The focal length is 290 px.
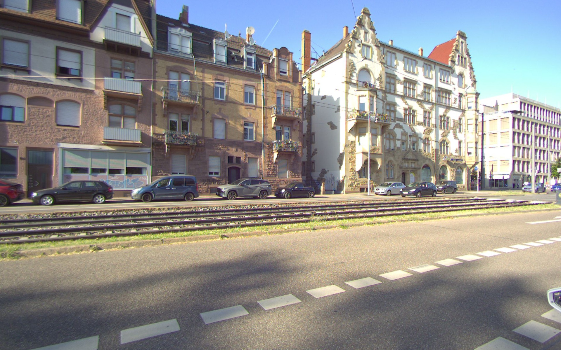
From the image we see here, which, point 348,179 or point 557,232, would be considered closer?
point 557,232

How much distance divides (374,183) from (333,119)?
938cm

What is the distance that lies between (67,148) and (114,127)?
3.45m

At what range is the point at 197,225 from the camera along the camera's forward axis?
31.6 ft

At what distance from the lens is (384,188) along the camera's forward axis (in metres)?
30.9

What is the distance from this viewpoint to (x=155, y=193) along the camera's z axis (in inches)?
762

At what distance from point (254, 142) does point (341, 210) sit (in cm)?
1653

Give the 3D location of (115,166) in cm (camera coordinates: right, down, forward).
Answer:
(-1296, -79, 2234)

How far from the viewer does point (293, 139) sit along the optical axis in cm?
2921

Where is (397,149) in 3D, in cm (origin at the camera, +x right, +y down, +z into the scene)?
(1549, -360, 3876)

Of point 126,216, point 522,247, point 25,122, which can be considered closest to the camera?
point 522,247

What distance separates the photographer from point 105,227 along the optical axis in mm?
8688

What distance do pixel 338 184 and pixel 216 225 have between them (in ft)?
87.5

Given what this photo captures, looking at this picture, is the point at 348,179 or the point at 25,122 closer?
the point at 25,122

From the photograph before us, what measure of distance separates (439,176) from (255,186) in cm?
3438

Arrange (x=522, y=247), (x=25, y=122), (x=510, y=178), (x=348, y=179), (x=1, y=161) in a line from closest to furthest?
(x=522, y=247) → (x=25, y=122) → (x=1, y=161) → (x=348, y=179) → (x=510, y=178)

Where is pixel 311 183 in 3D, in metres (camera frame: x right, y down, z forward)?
(3.95, 0.80, 38.91)

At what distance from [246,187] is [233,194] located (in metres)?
1.13

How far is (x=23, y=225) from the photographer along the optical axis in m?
9.01

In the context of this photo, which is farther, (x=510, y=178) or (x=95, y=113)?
(x=510, y=178)

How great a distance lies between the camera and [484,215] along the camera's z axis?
11.5 meters

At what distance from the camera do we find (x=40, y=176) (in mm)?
20194

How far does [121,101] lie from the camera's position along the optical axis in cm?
2262
